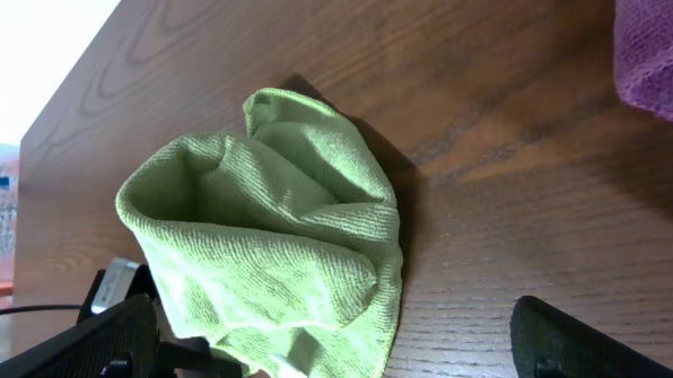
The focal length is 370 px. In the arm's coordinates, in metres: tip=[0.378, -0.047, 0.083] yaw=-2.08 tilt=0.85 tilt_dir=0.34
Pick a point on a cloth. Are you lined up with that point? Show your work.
Cloth: pixel (258, 213)
Where the gripper would land if it went straight down: (465, 281)
Offset right in the picture ≈ -0.087 m
Offset up in the picture ≈ 0.031 m
Picture right, in the arm's axes = (cos(yaw), sin(yaw)) = (cos(-2.08), sin(-2.08)) = (-0.487, -0.873)
Picture up, in the arm's axes = (-sin(yaw), cos(yaw)) = (0.873, -0.487)
Move = offset right × picture right + offset up × picture up = -0.087 × (-0.487, -0.873) + 0.031 × (0.873, -0.487) = (0.069, 0.061) m
Target = tip + move = (0.378, -0.047) + (0.069, 0.061) = (0.447, 0.014) m
Distance to move = √(0.069² + 0.061²) = 0.092 m
Lined up (within 0.02 m)? 0.092 ≥ 0.02, so no
